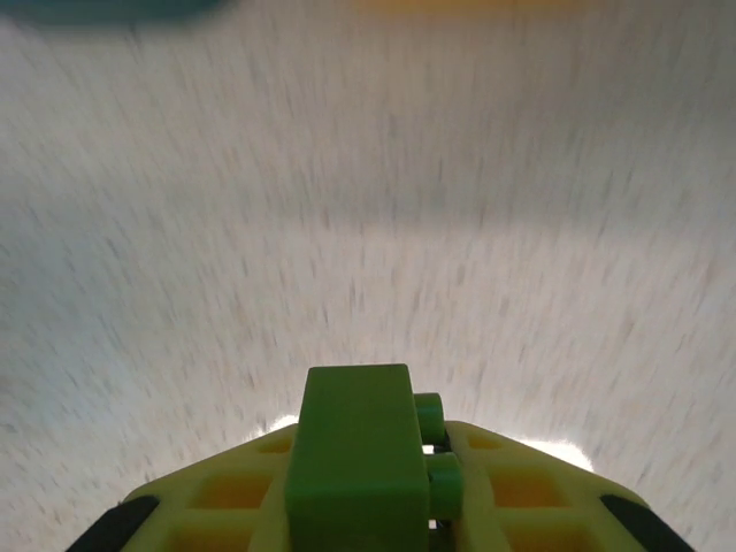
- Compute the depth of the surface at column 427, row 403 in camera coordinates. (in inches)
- Roughly 3.5 inches.
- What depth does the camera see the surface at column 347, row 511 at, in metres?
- About 0.064 metres.
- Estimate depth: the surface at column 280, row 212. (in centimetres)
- That's 21.6 centimetres.
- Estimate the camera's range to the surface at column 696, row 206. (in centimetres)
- Maybe 18.8 centimetres.
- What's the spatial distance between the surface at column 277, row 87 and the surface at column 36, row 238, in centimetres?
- It comes to 15.3 centimetres.
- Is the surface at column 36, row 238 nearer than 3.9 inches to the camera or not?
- No.
